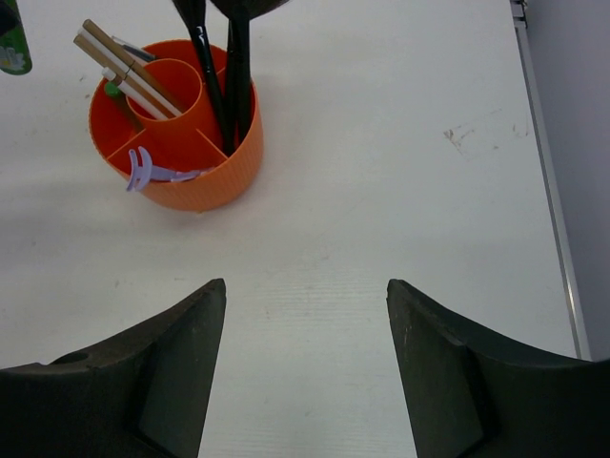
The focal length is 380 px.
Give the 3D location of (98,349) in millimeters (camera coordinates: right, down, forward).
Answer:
(-46, 26, 82)

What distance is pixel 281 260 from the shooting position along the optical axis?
1.261 ft

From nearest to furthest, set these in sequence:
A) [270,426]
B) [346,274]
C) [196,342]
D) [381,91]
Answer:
[196,342]
[270,426]
[346,274]
[381,91]

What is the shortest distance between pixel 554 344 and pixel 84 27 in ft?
1.602

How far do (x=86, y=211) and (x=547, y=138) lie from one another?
535 mm

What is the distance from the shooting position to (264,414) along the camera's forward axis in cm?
34.2

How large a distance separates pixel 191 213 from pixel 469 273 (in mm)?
297

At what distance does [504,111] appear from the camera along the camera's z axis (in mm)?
443

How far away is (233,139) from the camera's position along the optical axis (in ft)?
1.153

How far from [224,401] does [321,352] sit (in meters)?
0.100

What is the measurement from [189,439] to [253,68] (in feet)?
1.427

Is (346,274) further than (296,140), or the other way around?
(296,140)

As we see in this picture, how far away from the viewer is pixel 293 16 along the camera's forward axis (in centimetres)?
47.8

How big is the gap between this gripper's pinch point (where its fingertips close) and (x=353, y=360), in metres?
0.235

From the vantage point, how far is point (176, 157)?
343 mm

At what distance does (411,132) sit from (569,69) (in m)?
0.208

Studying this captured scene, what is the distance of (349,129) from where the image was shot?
0.431 metres

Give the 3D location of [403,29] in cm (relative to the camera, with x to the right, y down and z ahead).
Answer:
(12.0, -25.8, 47.5)

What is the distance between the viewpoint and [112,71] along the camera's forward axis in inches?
11.16

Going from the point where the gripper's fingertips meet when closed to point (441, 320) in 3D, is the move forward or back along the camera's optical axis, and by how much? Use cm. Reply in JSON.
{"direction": "back", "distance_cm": 5.0}

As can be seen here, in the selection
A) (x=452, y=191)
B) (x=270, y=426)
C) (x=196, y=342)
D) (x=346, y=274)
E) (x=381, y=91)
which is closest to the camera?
(x=196, y=342)

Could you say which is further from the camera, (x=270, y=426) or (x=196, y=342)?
(x=270, y=426)

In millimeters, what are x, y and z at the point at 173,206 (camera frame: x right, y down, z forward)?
(-130, -24, 358)

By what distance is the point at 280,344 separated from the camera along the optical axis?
0.360 metres

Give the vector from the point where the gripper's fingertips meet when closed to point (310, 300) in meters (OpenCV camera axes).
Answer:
(0.003, 0.045, 0.225)

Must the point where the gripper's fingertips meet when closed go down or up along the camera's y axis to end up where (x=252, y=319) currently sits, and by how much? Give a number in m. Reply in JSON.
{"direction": "down", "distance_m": 0.062}
